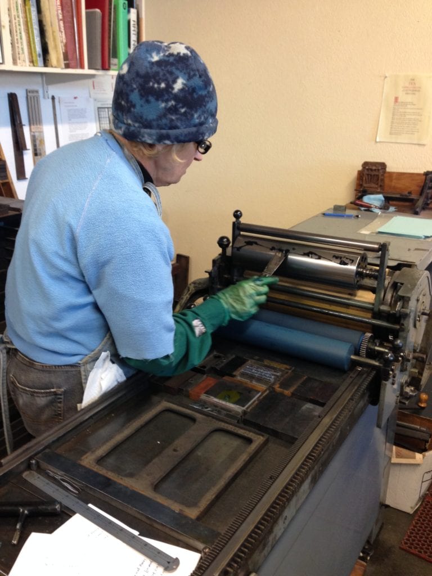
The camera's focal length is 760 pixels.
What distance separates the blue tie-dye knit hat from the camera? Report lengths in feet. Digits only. 5.2
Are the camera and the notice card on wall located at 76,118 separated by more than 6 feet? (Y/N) Y
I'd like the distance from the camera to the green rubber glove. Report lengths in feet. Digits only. 6.1
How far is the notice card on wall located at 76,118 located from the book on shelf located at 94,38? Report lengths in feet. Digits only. 1.3
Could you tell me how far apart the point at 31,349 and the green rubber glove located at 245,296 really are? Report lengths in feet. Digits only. 1.7
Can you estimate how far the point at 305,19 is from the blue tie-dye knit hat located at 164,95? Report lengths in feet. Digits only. 4.5
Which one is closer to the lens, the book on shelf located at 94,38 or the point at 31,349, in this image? point at 31,349
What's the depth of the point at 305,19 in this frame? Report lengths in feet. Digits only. 9.1
